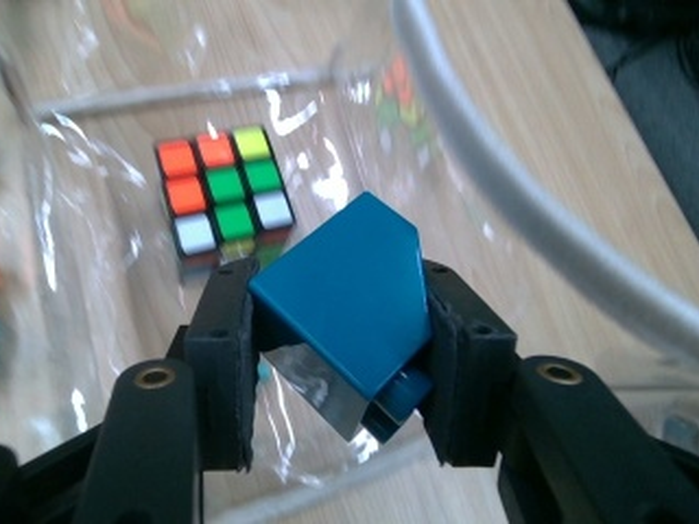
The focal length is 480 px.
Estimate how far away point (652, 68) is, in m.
1.387
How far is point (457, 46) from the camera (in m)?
0.356
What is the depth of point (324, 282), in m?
0.091
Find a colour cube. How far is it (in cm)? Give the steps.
Pixel: (228, 201)
Opposite edges: (166, 207), (281, 179)
Apparent span = √((281 − 166)² + (207 − 179)²) = 118 px
Physical span ≈ 5.4 cm
Distance = focal length × physical span / apparent span = 480 × 5.4 / 118 = 22.0 cm
